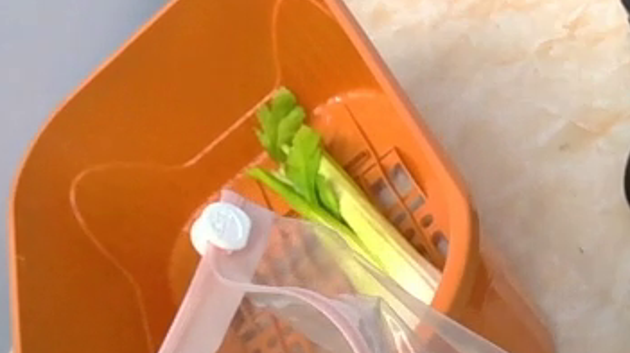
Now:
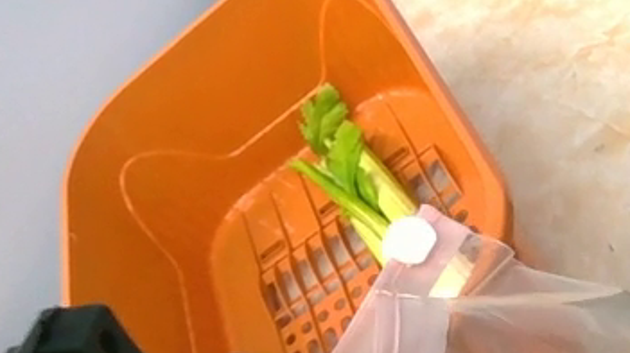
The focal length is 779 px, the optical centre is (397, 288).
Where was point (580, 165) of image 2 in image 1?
[546, 164]
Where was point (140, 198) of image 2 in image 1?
[92, 213]
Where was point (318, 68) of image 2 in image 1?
[272, 72]
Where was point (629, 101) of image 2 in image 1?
[593, 96]
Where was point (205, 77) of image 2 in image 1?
[154, 86]
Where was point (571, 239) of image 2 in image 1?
[539, 241]
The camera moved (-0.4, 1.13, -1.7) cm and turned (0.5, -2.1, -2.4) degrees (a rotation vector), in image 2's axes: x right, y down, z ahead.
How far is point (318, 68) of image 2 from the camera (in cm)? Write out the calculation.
Match in image 1: (272, 72)
Lens distortion: small
With the camera's turn undone = (272, 72) rotated by (-0.5, 2.1, 2.4) degrees = (310, 76)
Parallax in x = 310 - 318 = -8 px, too small to triangulate
Depth by eye ≈ 63.2 cm
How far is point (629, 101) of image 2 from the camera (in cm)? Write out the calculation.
Match in image 1: (593, 96)
Lens distortion: small
With the camera's turn undone = (593, 96) rotated by (-0.5, 2.1, 2.4) degrees = (631, 110)
Parallax in y = 110 - 101 = 9 px, too small to triangulate
Depth by eye ≈ 54.6 cm
